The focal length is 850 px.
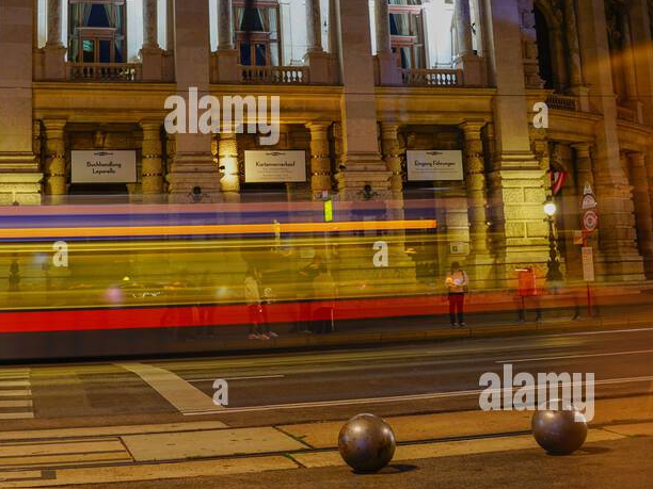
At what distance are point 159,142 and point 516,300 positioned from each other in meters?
13.0

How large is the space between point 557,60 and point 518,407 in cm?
3333

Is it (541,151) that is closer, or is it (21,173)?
(21,173)

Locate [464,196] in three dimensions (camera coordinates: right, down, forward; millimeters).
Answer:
(5231, -1897, 33649)

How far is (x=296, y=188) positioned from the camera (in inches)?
1235

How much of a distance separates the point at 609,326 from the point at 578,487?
1688 cm

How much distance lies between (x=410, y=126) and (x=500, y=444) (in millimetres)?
26230

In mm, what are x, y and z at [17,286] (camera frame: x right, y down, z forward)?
(-6089, 839, 16348)

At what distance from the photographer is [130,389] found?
12877mm

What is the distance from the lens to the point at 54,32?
2897 centimetres

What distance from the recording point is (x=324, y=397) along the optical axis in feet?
38.2

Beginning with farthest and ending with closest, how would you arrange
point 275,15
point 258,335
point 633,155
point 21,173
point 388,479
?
point 633,155 → point 275,15 → point 21,173 → point 258,335 → point 388,479

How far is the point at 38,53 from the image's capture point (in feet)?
93.7

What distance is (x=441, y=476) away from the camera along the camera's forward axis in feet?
23.8

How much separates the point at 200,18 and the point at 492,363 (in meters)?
19.2

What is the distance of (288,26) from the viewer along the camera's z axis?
1359 inches

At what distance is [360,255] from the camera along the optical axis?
75.4ft

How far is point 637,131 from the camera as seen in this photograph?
143ft

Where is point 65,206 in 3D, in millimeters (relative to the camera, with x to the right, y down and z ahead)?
(-5239, -755, 16639)

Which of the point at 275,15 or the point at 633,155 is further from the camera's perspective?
the point at 633,155

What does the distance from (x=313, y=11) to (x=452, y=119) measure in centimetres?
682

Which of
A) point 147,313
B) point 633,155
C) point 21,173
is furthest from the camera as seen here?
point 633,155

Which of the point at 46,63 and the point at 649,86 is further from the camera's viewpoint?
the point at 649,86
